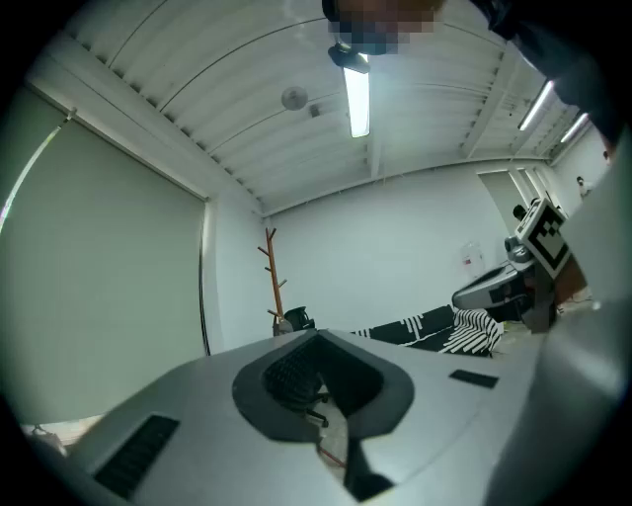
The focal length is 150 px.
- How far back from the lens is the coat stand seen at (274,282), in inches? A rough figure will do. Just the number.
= 36
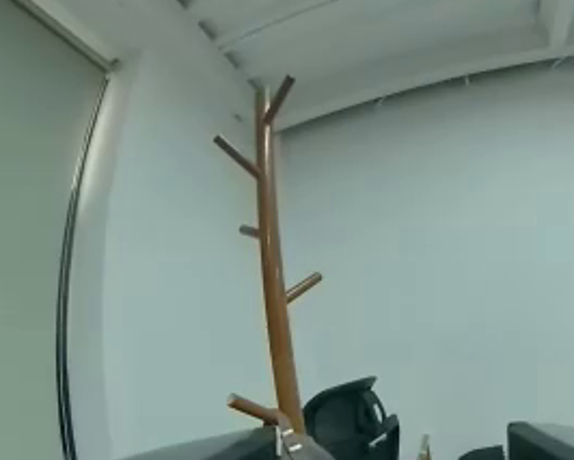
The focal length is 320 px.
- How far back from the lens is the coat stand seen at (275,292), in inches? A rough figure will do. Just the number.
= 19
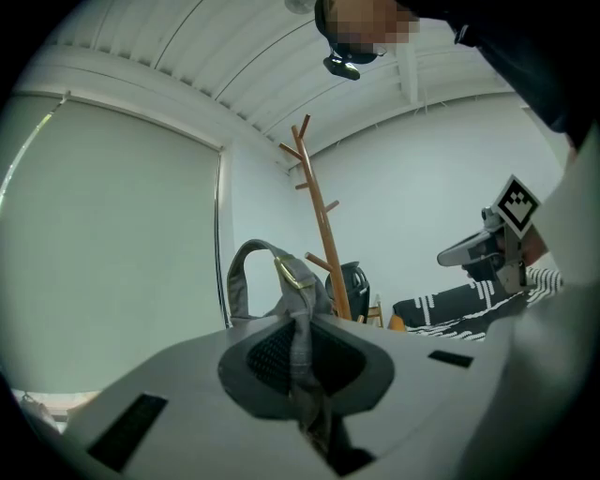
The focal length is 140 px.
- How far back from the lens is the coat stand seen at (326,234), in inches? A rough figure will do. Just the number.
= 15
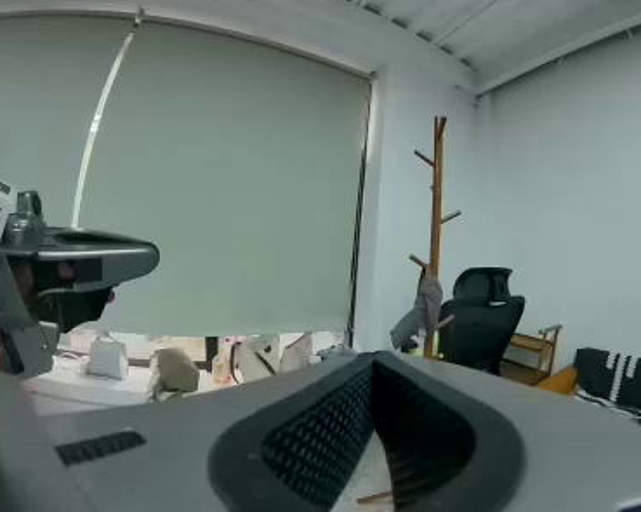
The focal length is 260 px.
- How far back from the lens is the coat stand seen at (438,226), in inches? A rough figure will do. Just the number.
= 34
